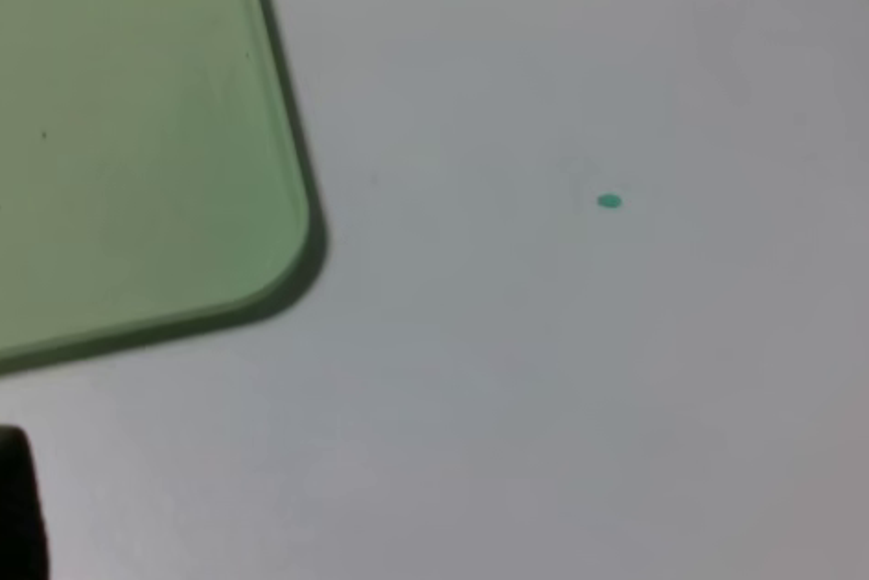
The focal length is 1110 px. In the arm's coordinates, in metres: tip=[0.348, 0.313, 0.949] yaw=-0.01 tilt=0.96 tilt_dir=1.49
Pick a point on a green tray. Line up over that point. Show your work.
Green tray: at (78, 172)
Spot straight below the gripper: below the image
Error right in the image ≈ -0.110 m
Error up in the image ≈ 0.180 m
Image right, in the arm's axes = (cos(yaw), sin(yaw)) = (cos(-0.01), sin(-0.01)) = (1.000, -0.010)
Image up, in the arm's axes = (-sin(yaw), cos(yaw)) = (0.010, 1.000)
Move = error right × image right + error up × image up = -0.110 × (1.000, -0.010) + 0.180 × (0.010, 1.000) = (-0.108, 0.181) m
New position = tip + move = (0.348, 0.313) + (-0.108, 0.181) = (0.240, 0.494) m
Distance to move = √((-0.108)² + 0.181²) = 0.211 m
Already lined up (within 0.02 m)? 0.211 ≥ 0.02, so no
